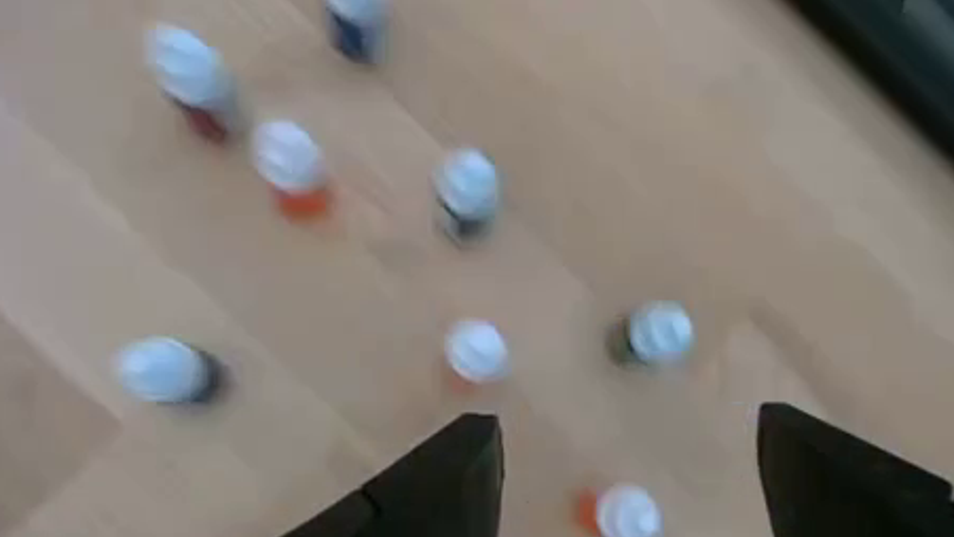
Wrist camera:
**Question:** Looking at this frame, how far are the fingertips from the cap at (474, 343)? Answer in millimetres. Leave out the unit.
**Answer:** 93

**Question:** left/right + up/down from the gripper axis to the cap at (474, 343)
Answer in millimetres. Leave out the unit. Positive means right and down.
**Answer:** [-36, 20]

